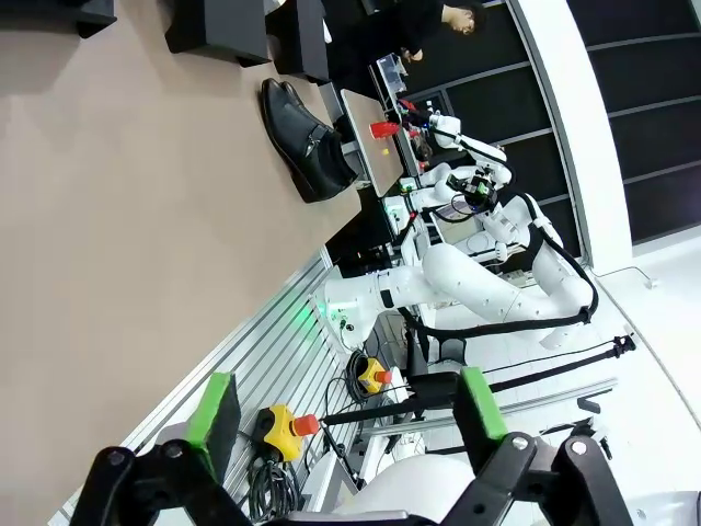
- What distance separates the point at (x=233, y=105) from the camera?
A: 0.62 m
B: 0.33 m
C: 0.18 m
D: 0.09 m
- A: 0.62 m
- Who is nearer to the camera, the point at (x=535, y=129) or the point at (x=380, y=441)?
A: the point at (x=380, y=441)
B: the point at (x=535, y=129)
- A: the point at (x=380, y=441)
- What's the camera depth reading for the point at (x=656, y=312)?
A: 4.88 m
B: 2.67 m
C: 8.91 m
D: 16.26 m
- B: 2.67 m
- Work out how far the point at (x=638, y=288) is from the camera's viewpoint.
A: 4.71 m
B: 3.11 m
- B: 3.11 m
